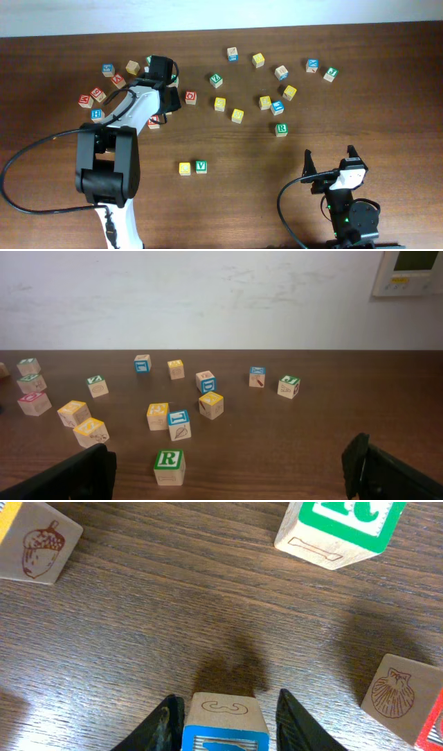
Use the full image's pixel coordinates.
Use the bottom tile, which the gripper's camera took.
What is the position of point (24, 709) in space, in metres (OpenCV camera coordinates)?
(-0.097, 0.041, 0.110)

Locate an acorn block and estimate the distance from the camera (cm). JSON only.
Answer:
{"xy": [35, 543], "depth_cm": 8.3}

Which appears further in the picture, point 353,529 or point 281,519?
point 281,519

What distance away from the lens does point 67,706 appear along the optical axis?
0.110 meters

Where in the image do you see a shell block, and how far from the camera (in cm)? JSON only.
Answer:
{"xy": [402, 695], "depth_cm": 8.7}

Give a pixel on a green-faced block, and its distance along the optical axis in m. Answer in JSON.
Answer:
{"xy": [340, 522], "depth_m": 0.071}

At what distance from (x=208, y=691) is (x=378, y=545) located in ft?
0.292

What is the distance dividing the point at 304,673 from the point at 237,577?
56 millimetres

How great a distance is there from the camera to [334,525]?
0.233ft

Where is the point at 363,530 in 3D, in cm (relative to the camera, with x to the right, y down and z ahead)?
(4.5, -3.1, 7.1)

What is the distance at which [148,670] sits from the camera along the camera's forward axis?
108 mm

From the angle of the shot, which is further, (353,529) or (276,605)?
(276,605)

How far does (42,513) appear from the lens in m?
0.080

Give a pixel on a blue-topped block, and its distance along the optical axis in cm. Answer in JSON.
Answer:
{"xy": [225, 725], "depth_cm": 7.9}

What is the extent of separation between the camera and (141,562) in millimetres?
104

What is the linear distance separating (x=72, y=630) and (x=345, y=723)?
0.459ft

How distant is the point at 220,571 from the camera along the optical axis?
104mm

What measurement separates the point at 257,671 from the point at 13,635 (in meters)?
0.118

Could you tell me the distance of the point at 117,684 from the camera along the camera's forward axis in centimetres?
10.9

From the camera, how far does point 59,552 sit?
0.096m
